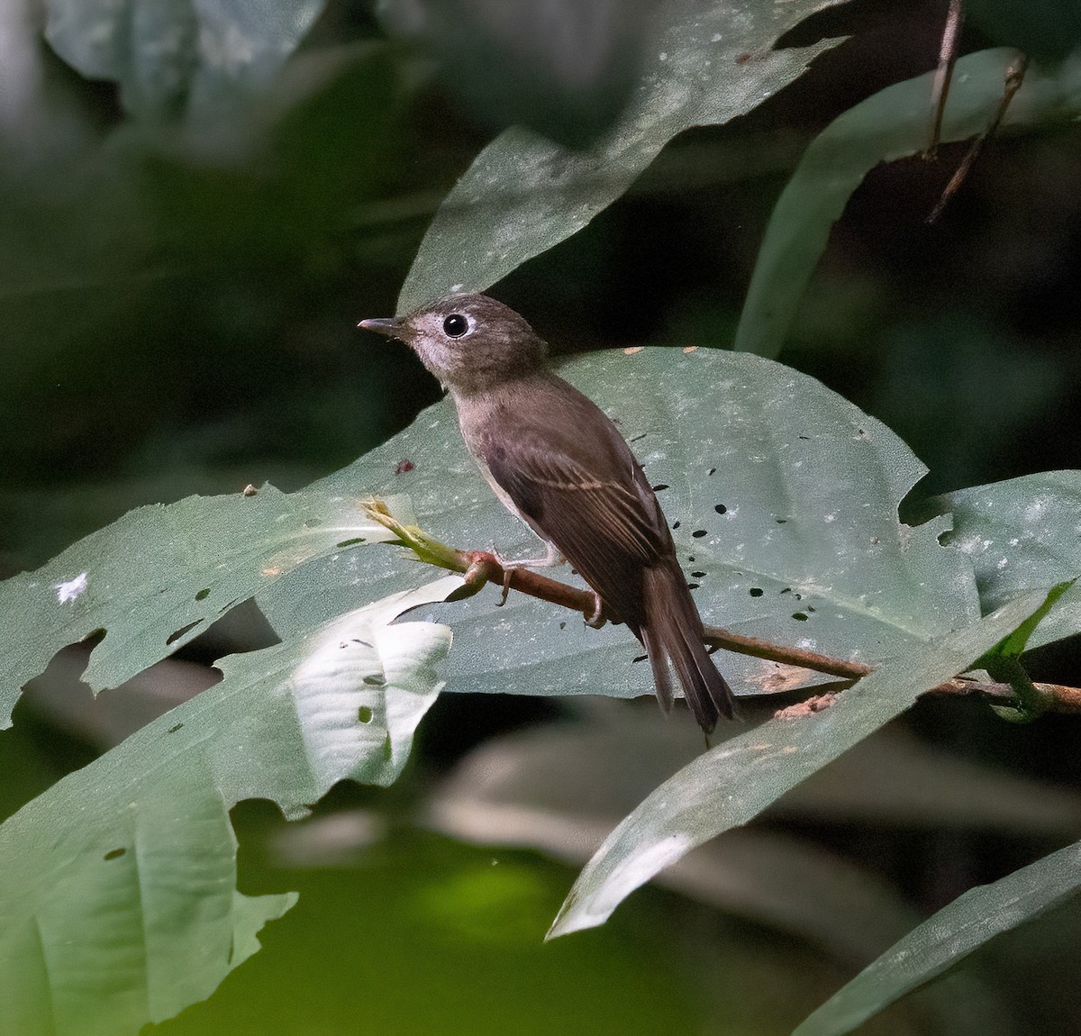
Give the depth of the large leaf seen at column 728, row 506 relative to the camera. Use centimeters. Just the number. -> 42.2
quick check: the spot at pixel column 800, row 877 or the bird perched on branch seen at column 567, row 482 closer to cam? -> bird perched on branch seen at column 567, row 482
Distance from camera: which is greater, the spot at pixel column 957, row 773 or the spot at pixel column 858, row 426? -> spot at pixel column 957, row 773
